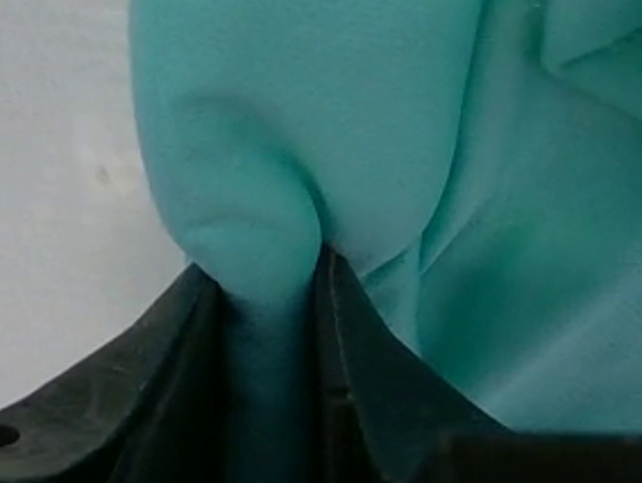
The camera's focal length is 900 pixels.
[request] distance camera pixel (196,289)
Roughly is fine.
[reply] about 13cm
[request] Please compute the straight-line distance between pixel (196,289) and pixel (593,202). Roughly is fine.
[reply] about 7cm
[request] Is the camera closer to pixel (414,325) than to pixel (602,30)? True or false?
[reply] false
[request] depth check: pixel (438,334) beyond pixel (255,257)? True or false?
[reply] true
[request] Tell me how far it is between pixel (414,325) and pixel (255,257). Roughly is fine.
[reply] about 4cm
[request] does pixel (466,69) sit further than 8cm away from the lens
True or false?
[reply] true
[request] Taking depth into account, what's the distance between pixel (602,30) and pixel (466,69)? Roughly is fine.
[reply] about 2cm
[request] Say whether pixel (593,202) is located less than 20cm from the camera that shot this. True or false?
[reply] true
